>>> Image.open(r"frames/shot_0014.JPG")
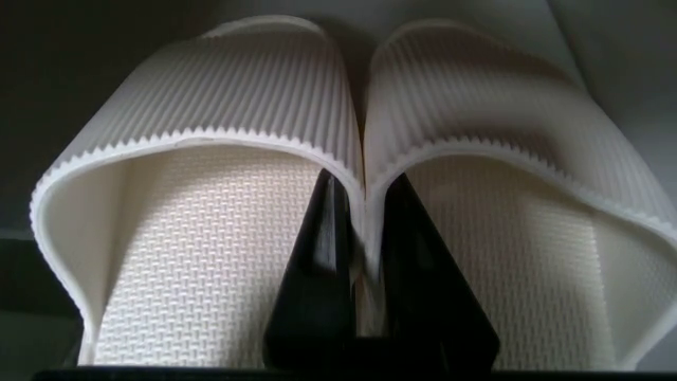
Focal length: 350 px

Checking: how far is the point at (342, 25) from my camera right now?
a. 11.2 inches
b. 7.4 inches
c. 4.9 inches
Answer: a.
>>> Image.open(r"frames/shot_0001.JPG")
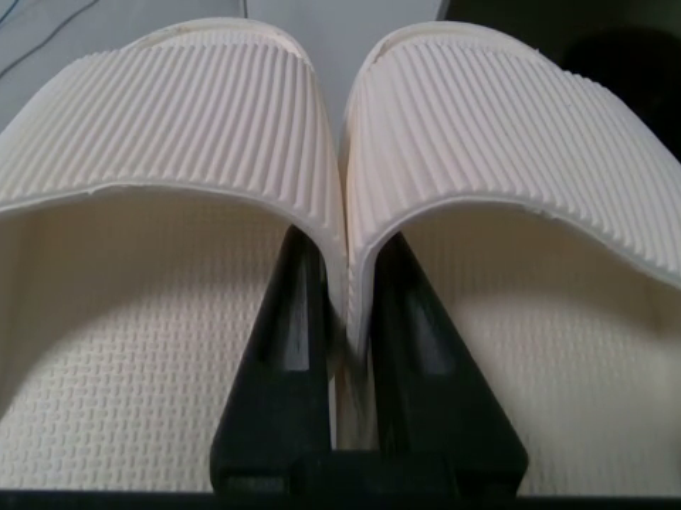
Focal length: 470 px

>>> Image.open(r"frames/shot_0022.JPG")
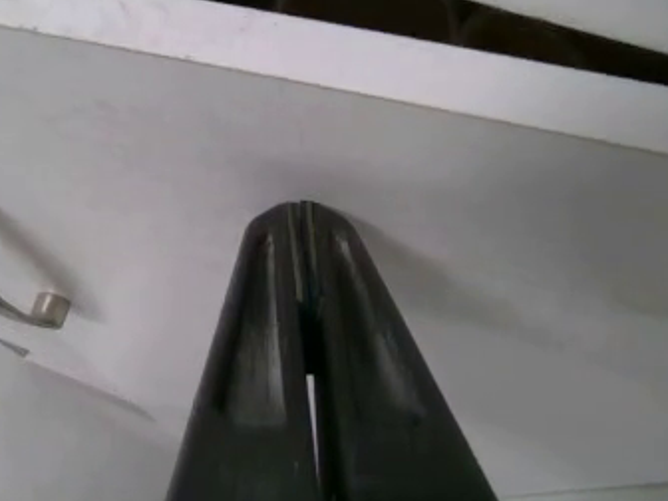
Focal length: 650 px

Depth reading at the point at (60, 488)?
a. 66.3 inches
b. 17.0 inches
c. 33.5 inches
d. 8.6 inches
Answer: c.
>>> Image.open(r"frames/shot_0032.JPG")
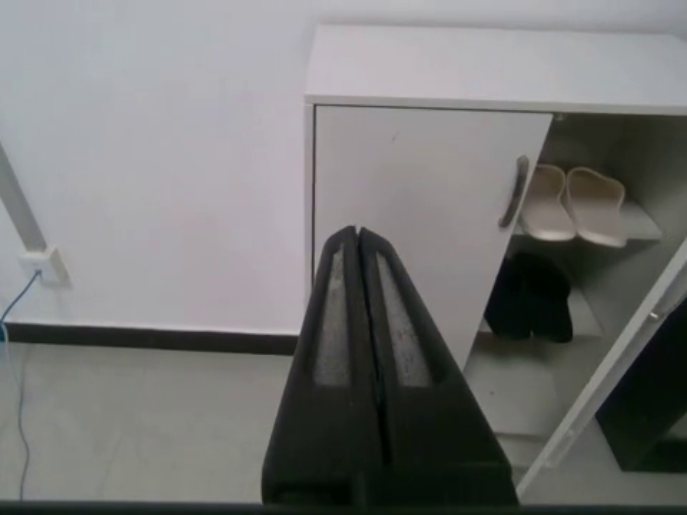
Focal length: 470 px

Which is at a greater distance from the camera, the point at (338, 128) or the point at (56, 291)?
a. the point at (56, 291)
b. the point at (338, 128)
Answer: a.
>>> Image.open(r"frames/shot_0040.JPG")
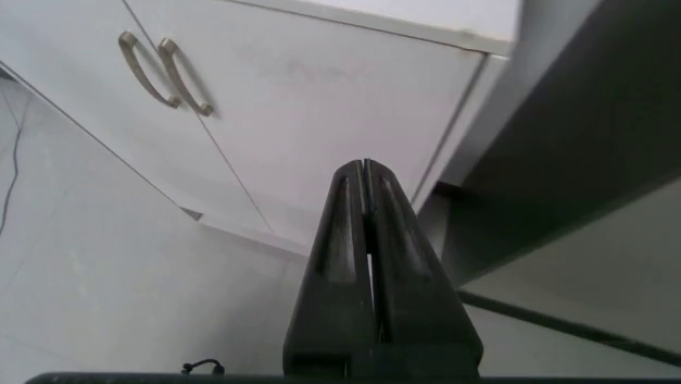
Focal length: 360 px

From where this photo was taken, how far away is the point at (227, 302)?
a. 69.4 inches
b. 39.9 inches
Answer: b.
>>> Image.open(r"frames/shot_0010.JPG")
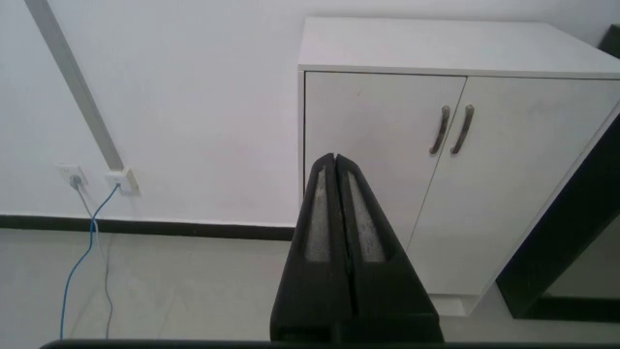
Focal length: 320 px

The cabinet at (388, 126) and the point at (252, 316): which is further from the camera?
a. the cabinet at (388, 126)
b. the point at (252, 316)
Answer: b.
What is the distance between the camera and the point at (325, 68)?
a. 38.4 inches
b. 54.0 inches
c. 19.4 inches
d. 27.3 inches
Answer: c.
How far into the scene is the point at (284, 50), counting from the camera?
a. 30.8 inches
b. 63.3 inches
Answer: a.
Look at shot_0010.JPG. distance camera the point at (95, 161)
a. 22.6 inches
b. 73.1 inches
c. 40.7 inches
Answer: c.
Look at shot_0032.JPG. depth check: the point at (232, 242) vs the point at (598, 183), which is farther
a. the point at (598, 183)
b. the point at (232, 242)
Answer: b.
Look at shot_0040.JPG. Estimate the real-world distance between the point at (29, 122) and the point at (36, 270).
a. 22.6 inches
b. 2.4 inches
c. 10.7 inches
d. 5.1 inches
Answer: a.
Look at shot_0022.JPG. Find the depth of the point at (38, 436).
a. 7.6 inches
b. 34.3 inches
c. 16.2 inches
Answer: b.
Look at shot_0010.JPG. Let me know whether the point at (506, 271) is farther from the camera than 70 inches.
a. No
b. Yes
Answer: a.
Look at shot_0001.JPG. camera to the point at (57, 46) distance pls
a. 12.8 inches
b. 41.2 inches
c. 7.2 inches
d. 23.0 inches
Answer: b.
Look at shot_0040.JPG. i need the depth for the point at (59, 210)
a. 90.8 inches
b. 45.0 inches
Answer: b.
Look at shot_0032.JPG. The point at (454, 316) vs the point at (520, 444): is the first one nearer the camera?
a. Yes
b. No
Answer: a.
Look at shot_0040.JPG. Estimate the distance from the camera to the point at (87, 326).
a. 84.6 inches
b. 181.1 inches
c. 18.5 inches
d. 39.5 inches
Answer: d.
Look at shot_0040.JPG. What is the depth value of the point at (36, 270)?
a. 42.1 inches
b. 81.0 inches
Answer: a.
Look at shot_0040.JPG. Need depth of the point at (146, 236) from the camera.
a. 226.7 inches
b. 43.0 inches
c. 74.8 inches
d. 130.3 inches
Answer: b.
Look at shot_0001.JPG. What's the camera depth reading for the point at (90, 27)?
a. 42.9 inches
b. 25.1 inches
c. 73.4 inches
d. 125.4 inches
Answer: a.
